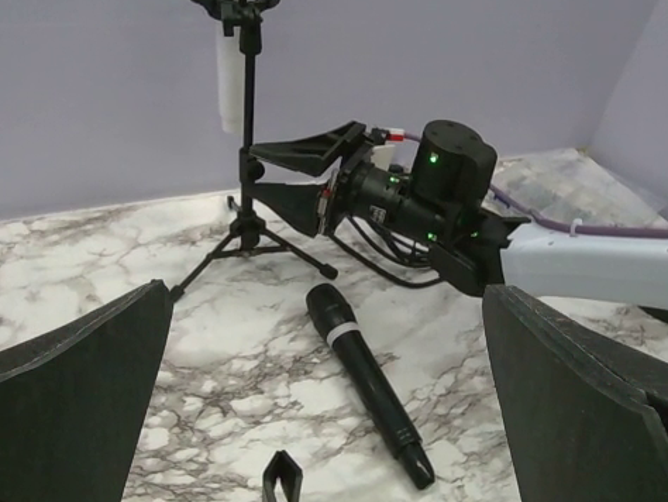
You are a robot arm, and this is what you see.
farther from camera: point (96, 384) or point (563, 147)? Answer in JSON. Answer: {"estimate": "point (563, 147)"}
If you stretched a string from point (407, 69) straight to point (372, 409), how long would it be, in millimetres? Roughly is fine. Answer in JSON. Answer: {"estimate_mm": 479}
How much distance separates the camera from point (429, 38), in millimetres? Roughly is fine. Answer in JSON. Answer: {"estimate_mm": 748}
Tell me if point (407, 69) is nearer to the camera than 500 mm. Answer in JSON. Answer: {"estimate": false}
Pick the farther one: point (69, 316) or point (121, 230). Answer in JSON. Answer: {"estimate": "point (121, 230)"}
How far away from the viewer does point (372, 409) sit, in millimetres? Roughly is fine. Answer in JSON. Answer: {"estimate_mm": 528}
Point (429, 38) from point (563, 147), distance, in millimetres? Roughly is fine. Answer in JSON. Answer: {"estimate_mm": 411}
